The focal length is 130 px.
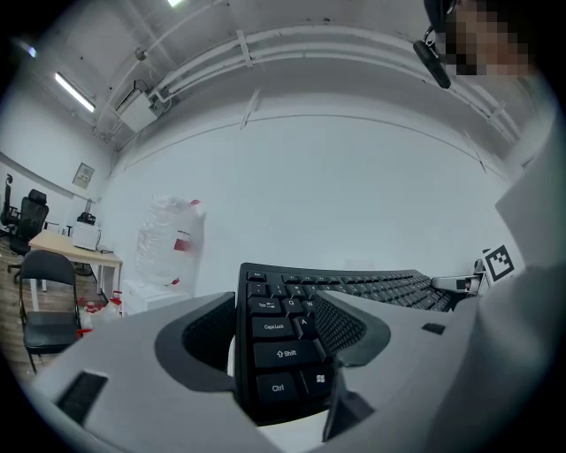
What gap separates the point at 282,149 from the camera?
799 millimetres

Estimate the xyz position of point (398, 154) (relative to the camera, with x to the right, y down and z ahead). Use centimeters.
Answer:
(76.3, -47.4, 64.9)

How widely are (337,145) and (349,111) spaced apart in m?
0.441

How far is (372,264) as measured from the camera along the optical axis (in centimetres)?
42.2

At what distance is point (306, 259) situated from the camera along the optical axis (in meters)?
0.601

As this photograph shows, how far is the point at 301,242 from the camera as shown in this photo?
24.69 inches

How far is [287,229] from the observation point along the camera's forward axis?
2.153 feet

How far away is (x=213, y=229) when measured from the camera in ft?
2.408

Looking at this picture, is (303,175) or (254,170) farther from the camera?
(254,170)

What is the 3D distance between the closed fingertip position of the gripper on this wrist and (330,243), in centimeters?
53.9

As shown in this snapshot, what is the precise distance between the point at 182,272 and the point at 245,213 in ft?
1.701

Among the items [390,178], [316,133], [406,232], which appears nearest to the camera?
[406,232]

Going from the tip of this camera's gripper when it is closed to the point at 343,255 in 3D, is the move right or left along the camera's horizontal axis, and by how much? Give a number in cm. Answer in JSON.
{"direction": "right", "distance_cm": 27.5}

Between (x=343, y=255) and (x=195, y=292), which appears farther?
(x=195, y=292)

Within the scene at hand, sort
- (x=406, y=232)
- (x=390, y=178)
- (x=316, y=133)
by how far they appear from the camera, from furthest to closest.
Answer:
(x=316, y=133)
(x=390, y=178)
(x=406, y=232)

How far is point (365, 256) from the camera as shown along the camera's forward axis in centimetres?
55.7

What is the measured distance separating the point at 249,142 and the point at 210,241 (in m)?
0.747

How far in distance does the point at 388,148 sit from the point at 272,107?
1069 mm

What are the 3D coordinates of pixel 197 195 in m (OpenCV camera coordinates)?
(-0.595, -0.214, 0.836)

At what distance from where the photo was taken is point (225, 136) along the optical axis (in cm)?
95.7

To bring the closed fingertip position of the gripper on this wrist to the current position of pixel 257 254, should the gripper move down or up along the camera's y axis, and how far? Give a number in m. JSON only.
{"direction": "down", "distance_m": 0.086}

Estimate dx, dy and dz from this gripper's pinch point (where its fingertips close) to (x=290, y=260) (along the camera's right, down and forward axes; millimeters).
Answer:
(30, 107, 502)

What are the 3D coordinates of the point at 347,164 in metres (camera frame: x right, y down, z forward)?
(0.377, -0.364, 0.693)

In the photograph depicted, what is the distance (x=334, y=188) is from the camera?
0.669m

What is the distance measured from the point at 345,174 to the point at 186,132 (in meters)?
1.755
